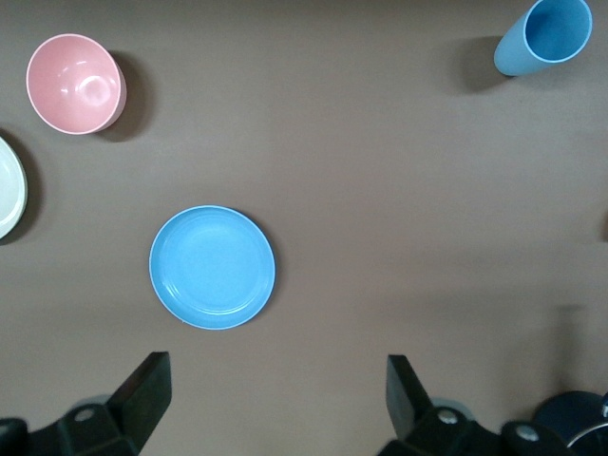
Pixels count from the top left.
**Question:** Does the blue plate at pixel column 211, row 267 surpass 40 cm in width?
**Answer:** No

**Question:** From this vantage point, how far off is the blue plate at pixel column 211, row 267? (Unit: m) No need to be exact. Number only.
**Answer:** 0.59

